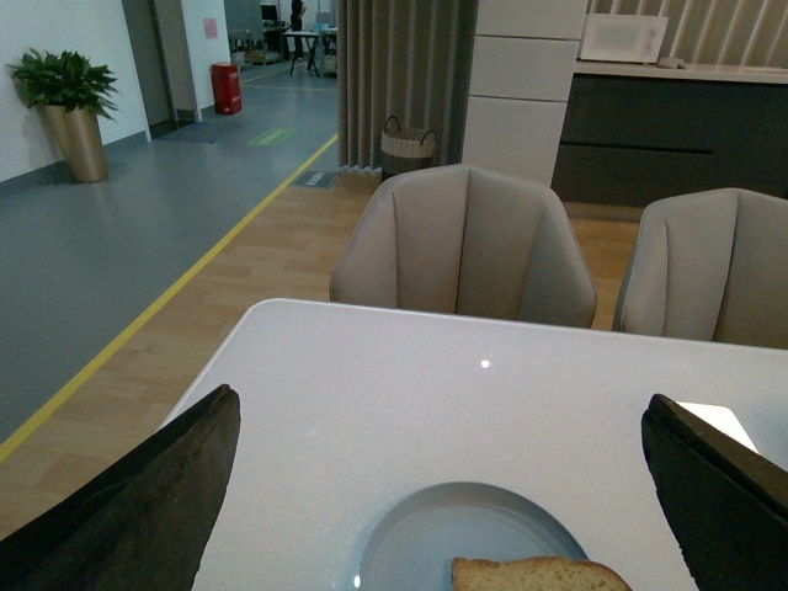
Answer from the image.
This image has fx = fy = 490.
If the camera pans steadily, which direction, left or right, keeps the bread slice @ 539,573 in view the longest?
Right.

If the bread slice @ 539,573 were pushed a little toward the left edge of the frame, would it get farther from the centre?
No.

